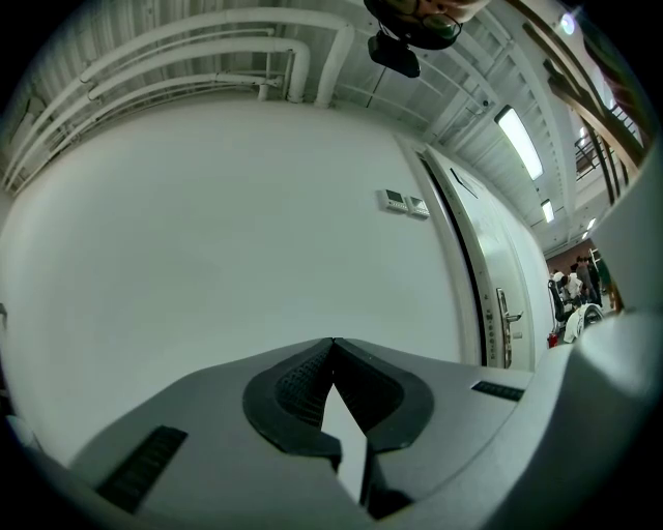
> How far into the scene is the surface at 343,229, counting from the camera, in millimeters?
Maybe 413 mm.
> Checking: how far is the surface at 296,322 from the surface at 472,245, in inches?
Best guess: 29.3 in.
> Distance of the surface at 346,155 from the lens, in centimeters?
The surface at 346,155 sits about 55.3 cm away.
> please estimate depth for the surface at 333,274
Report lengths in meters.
Close to 0.359 m.
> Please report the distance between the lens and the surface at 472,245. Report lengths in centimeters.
53.8 cm or so.
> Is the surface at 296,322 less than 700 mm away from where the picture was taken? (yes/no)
Yes.
